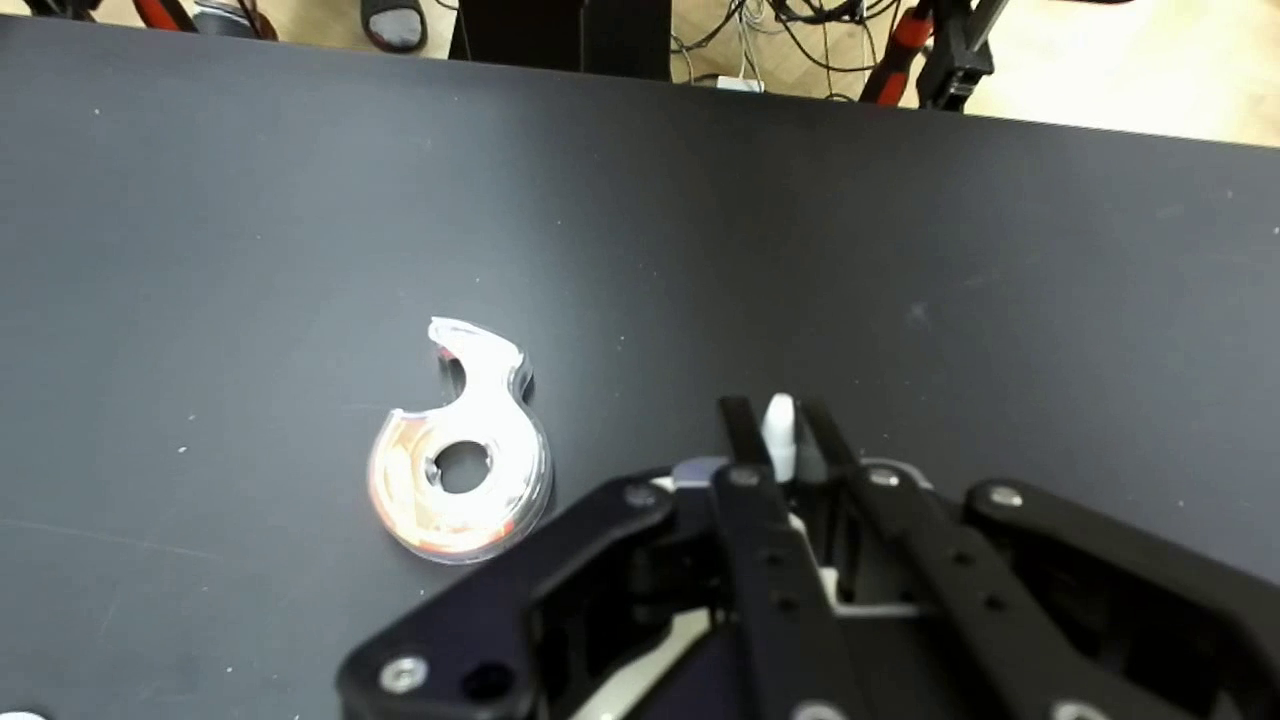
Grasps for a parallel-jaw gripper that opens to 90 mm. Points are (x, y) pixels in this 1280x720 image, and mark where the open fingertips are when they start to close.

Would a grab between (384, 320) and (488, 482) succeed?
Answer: No

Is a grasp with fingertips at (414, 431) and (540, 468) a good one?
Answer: No

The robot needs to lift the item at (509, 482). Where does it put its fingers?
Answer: [[371, 417], [584, 483]]

